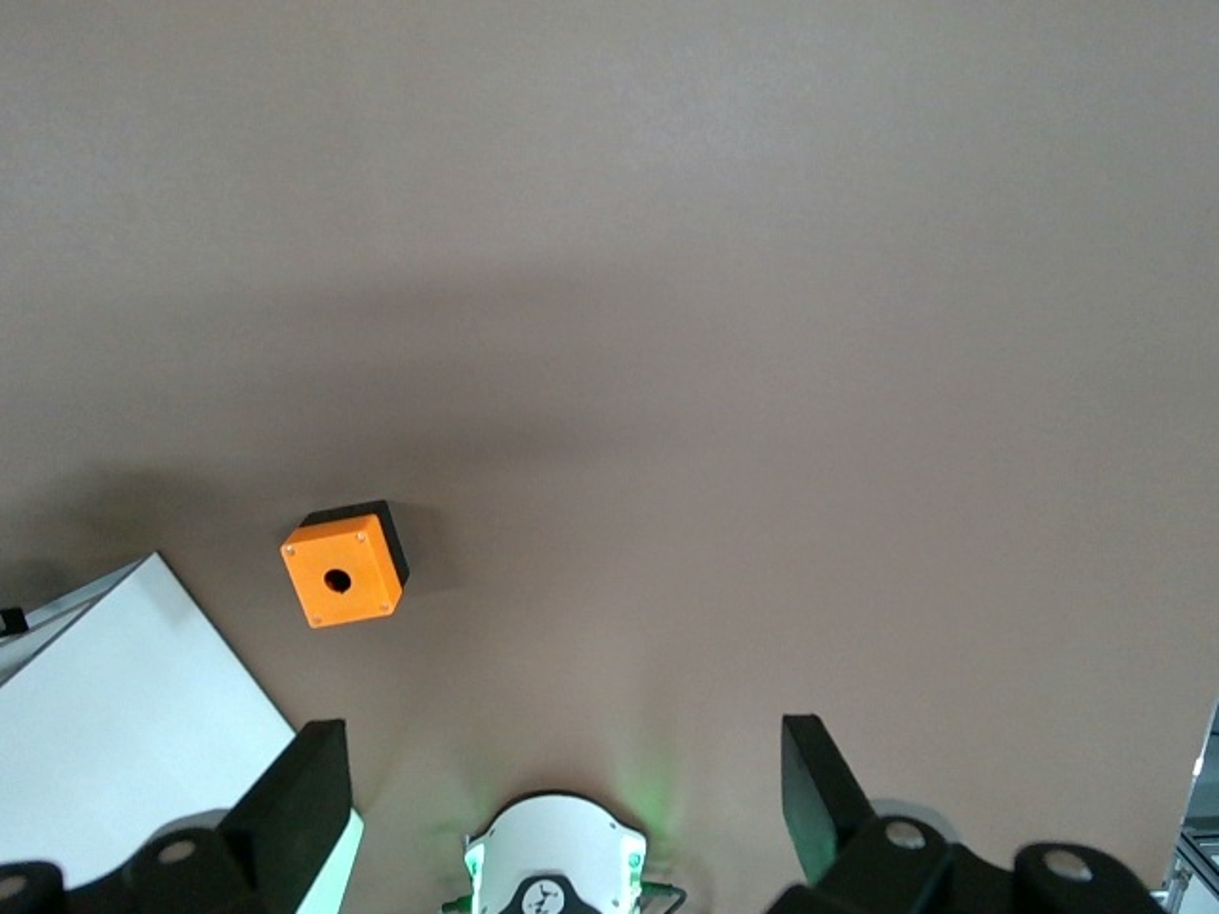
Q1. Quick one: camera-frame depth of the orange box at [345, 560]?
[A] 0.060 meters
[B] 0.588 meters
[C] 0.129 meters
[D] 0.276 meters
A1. B

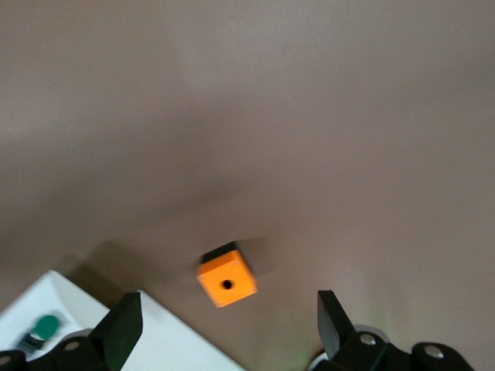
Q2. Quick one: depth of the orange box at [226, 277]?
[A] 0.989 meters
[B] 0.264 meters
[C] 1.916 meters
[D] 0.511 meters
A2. D

